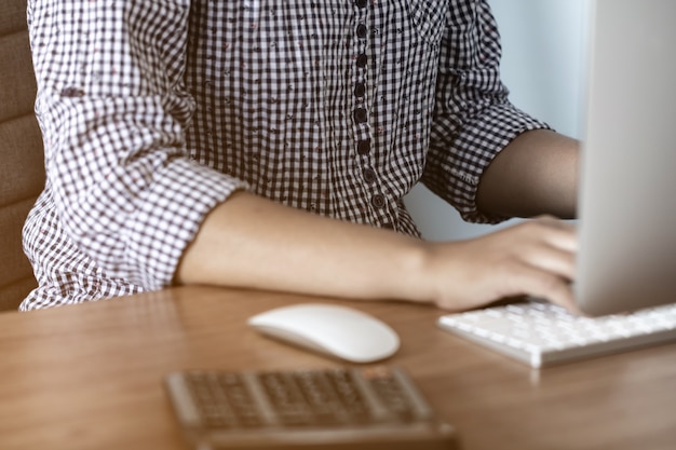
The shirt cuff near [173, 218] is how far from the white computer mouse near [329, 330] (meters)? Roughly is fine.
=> ~0.21 m.
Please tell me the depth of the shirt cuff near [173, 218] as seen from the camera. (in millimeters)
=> ~1217 mm.
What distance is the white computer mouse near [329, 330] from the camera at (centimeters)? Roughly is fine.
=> ~106 cm.
